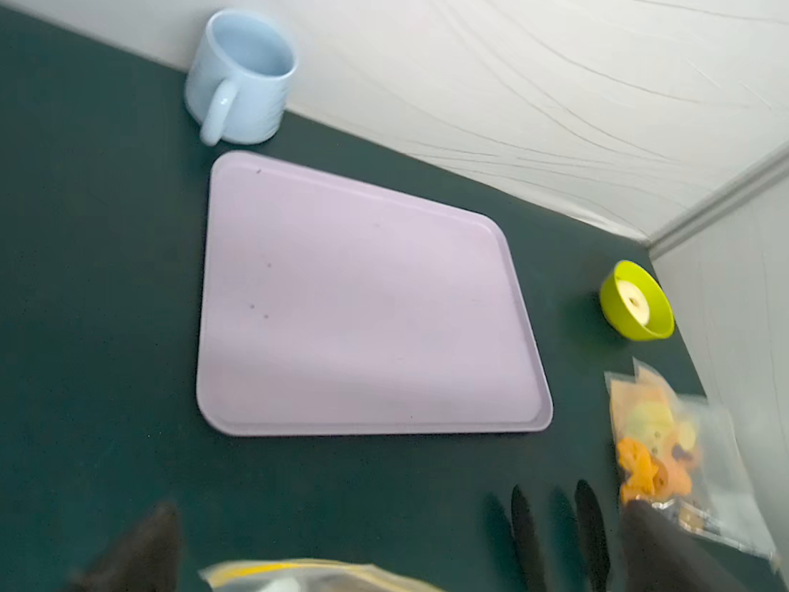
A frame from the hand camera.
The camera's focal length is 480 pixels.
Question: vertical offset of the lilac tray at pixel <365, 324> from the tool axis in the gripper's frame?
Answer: 17.8cm down.

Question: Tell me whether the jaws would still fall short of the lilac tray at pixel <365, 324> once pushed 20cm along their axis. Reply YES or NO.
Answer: YES.

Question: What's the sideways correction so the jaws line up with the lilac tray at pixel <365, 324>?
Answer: 3.3cm to the left.

